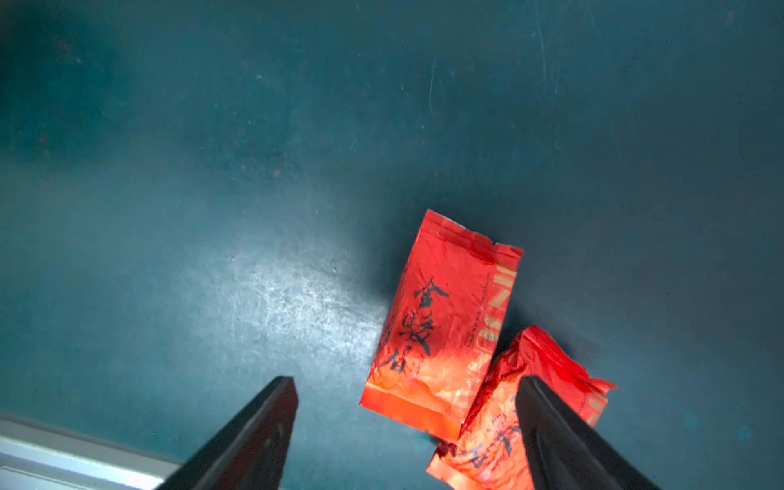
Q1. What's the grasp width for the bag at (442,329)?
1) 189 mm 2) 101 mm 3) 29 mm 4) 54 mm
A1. 4)

